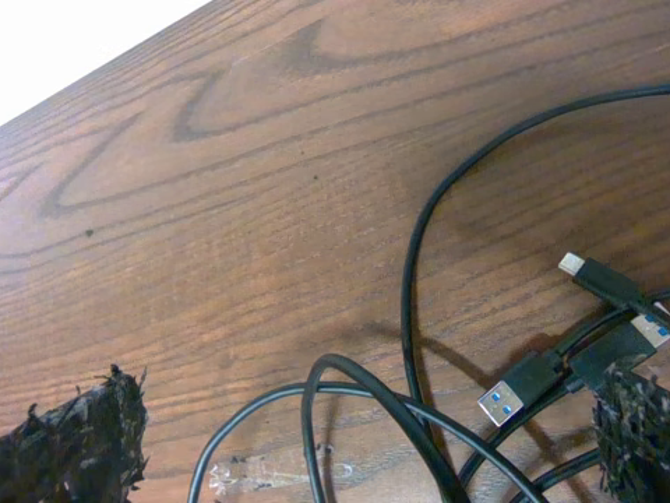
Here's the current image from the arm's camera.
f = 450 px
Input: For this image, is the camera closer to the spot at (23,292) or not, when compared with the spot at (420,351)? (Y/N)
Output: N
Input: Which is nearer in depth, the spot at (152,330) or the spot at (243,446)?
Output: the spot at (243,446)
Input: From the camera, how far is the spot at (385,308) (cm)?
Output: 21.0 cm
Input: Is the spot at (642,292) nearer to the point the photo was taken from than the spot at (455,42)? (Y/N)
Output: Y
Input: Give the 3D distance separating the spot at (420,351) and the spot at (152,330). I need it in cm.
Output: 16.7 cm
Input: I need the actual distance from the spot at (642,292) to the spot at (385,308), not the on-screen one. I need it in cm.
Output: 10.4 cm
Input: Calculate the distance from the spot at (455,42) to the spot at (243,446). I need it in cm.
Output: 22.9 cm
